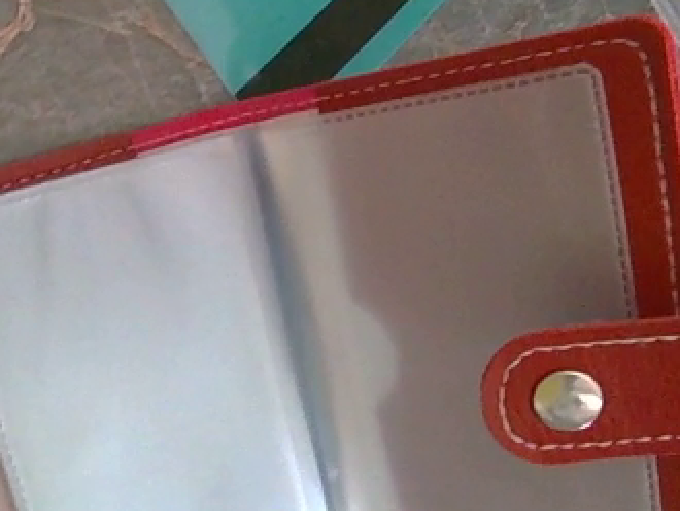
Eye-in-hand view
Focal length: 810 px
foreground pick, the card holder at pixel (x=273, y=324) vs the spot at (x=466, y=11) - The card holder at pixel (x=273, y=324)
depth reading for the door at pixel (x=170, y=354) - Not in the image
